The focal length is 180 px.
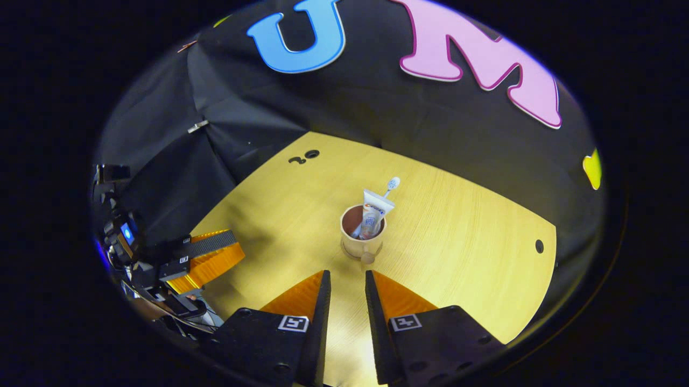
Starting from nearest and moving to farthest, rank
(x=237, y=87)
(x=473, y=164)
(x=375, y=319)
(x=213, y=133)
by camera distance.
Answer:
(x=375, y=319), (x=473, y=164), (x=237, y=87), (x=213, y=133)

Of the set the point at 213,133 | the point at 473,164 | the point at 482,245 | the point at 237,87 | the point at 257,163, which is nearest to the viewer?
the point at 482,245

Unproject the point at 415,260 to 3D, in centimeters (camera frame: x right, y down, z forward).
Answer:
(15.3, 15.2, 32.8)

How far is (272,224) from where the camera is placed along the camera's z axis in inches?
17.06

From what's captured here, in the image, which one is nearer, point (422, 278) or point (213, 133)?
point (422, 278)

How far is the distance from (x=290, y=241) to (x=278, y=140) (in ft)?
1.855

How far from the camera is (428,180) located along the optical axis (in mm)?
468

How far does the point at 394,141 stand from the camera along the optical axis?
1.595ft

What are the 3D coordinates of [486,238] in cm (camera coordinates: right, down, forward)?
(36.6, 11.6, 32.1)

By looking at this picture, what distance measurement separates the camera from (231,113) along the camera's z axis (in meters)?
0.554

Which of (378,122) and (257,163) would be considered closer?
(378,122)

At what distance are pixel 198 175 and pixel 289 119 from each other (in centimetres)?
57.9

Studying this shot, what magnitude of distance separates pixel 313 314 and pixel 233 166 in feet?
3.221

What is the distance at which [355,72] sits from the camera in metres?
0.300

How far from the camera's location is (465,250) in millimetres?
318

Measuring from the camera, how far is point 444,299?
0.255 m

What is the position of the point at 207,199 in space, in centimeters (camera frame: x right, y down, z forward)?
(-77.2, 0.3, 75.3)

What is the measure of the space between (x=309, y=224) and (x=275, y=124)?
535 millimetres

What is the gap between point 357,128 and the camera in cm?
51.7

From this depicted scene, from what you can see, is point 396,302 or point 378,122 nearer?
point 396,302

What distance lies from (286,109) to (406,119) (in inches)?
17.96

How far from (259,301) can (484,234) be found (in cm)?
58.1

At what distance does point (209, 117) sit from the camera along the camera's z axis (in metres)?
0.526
